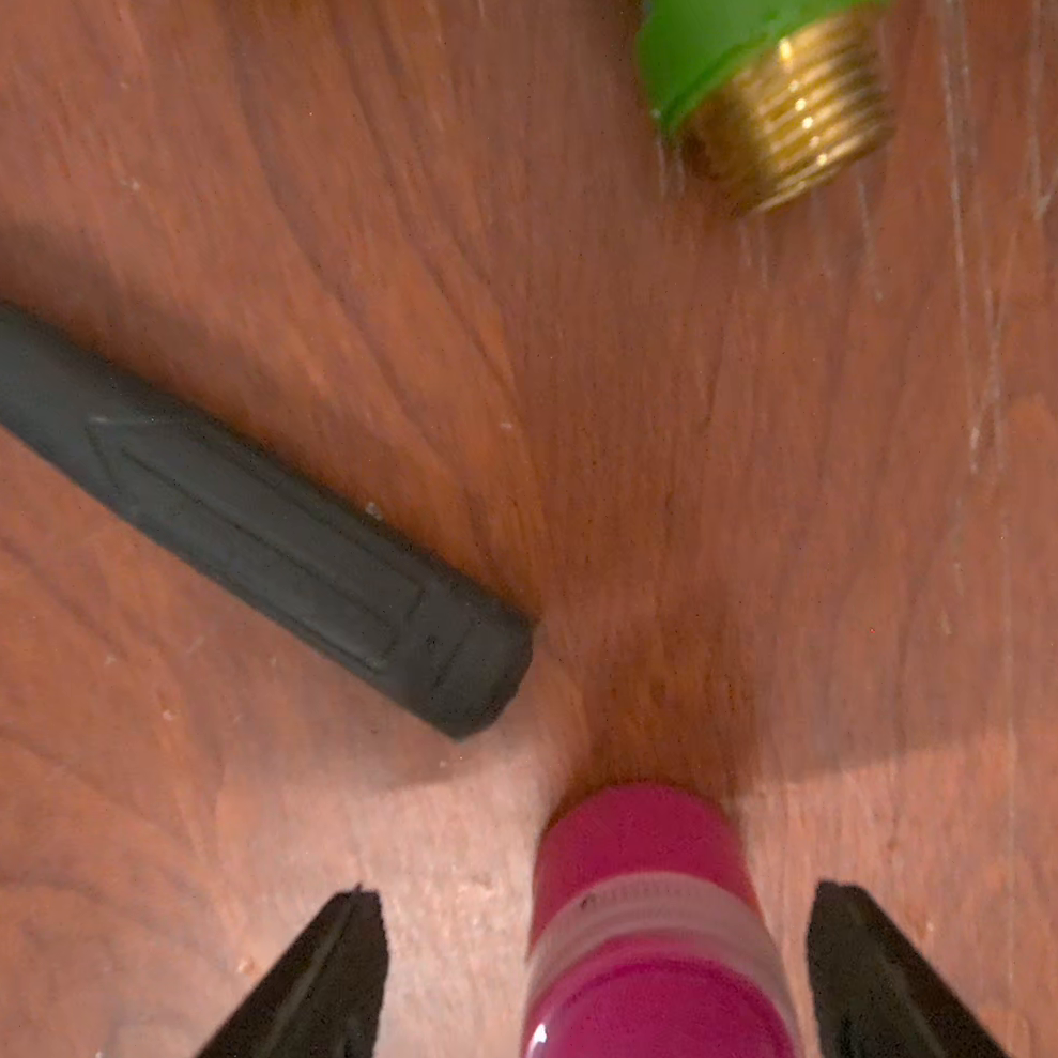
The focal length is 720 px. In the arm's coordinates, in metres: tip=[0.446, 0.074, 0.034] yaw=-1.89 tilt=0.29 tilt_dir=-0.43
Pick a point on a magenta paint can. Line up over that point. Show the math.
Magenta paint can: at (660, 1029)
Where the gripper would land: (617, 941)
Error right in the picture ≈ 0.003 m
Error up in the picture ≈ 0.002 m
Picture right, in the arm's axes = (cos(yaw), sin(yaw)) = (cos(-1.89), sin(-1.89)) = (-0.314, -0.949)
Picture up, in the arm's axes = (-sin(yaw), cos(yaw)) = (0.949, -0.314)
Move = error right × picture right + error up × picture up = 0.003 × (-0.314, -0.949) + 0.002 × (0.949, -0.314) = (0.001, -0.003) m
New position = tip + move = (0.446, 0.074) + (0.001, -0.003) = (0.447, 0.071) m
Length of the move = √(0.001² + (-0.003)²) = 0.003 m
Already lined up (within 0.02 m)? 0.003 < 0.02, so yes
